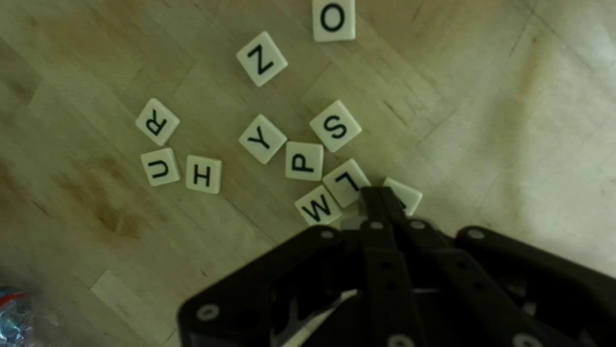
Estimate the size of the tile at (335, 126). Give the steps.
Physical size ≈ 1.9 cm
Edge pixels: (323, 111), (347, 142)
Size in pixels = √((347 − 323)² + (142 − 111)²) = 39 px
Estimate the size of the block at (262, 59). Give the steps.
Physical size ≈ 1.9 cm
Edge pixels: (250, 42), (273, 76)
Size in pixels = √((273 − 250)² + (76 − 42)²) = 41 px
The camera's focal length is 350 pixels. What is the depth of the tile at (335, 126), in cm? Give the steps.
Distance from the camera = focal length × physical size ÷ size in pixels = 350 × 1.9 ÷ 39 = 17.1 cm
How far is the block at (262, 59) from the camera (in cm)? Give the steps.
Distance from the camera = focal length × physical size ÷ size in pixels = 350 × 1.9 ÷ 41 = 16.2 cm
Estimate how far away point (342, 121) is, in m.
0.167
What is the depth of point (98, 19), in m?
0.184
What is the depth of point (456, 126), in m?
0.161
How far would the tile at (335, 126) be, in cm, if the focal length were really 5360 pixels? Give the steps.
Distance from the camera = focal length × physical size ÷ size in pixels = 5360 × 1.9 ÷ 39 = 261.1 cm
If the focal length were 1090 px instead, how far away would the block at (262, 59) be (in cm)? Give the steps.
Distance from the camera = focal length × physical size ÷ size in pixels = 1090 × 1.9 ÷ 41 = 50.5 cm
